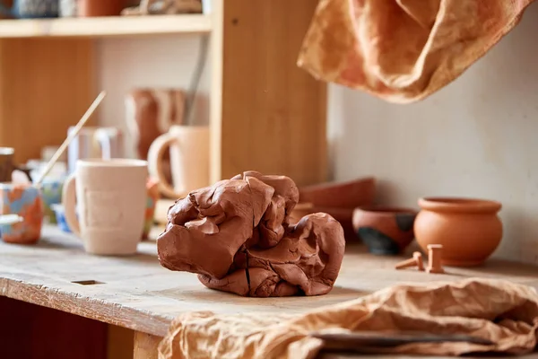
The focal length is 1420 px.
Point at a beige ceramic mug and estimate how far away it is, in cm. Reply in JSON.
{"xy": [107, 204], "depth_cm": 168.4}
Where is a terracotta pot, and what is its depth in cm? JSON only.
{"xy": [459, 229], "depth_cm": 165.5}
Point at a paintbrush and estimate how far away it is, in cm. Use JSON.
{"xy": [71, 137], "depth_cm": 181.6}
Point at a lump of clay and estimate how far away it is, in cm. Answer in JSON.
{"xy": [252, 240], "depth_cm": 148.3}
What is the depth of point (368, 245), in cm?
176.7
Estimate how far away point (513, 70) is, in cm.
173.7
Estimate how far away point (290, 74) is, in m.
1.94
